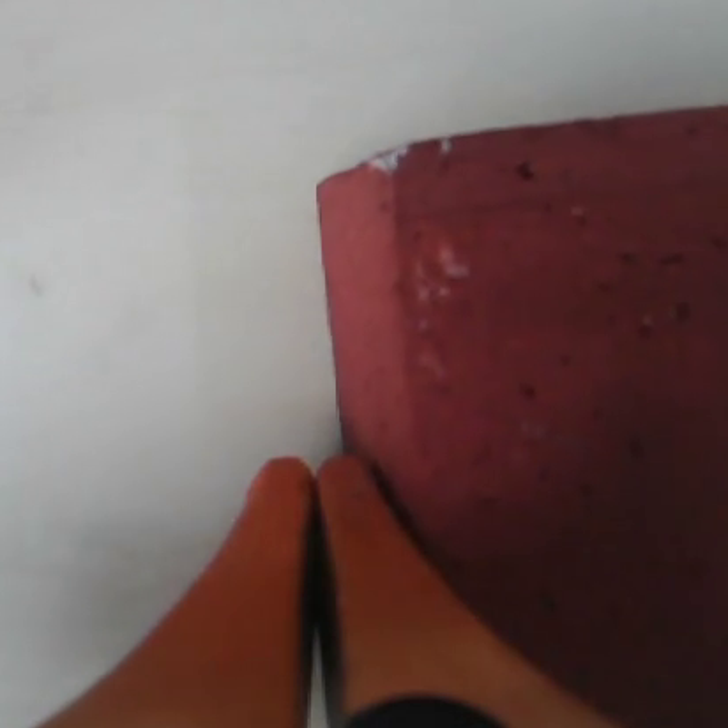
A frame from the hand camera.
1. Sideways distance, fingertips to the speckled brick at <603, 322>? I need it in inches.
1.3 inches to the right
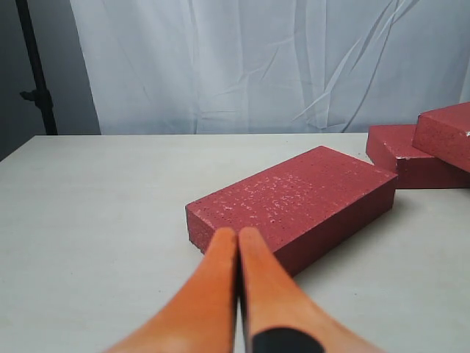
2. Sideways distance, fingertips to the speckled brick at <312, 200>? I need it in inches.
3.4 inches to the right
